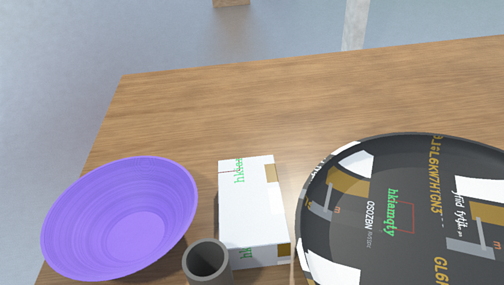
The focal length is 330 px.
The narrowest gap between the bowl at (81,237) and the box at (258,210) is 21mm.
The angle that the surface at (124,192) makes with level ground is 46 degrees.
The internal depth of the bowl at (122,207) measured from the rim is 43mm.
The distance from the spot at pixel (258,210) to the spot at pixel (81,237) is 169mm.
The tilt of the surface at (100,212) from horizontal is 46 degrees.
